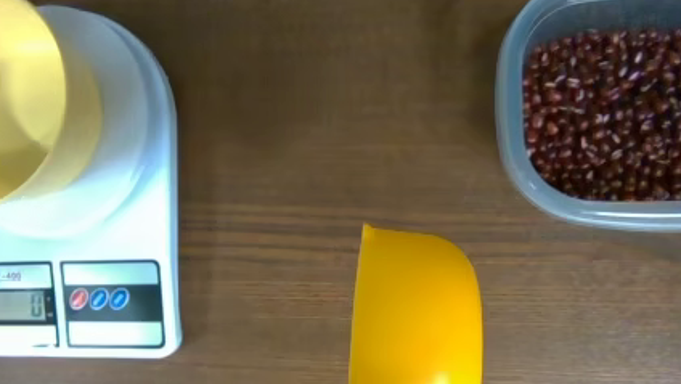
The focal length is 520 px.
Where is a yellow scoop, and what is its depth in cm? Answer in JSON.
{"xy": [416, 330], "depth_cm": 11.3}
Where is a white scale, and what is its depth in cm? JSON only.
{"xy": [66, 256], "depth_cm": 32.9}
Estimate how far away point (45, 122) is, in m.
0.314
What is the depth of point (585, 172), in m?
0.265
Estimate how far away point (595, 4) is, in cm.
25.1
